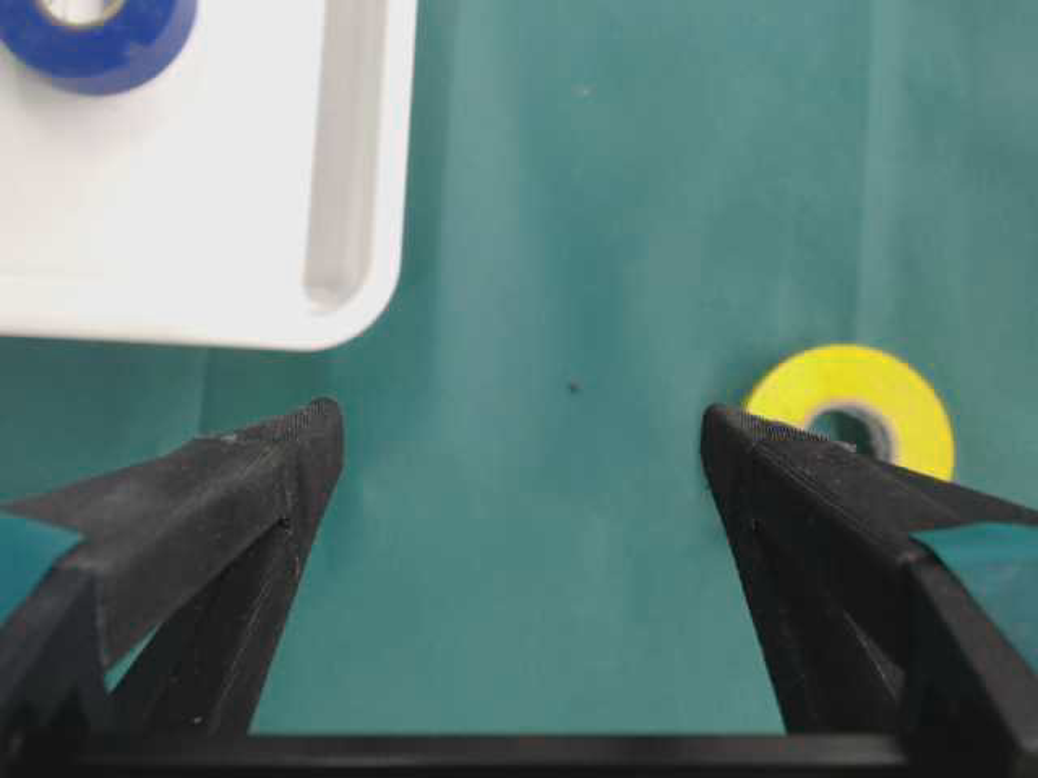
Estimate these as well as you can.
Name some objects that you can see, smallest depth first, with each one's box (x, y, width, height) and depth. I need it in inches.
1. yellow tape roll: [744, 345, 211, 135], 14.5 in
2. blue tape roll: [0, 0, 196, 94], 15.0 in
3. white plastic tray: [0, 0, 417, 350], 15.6 in

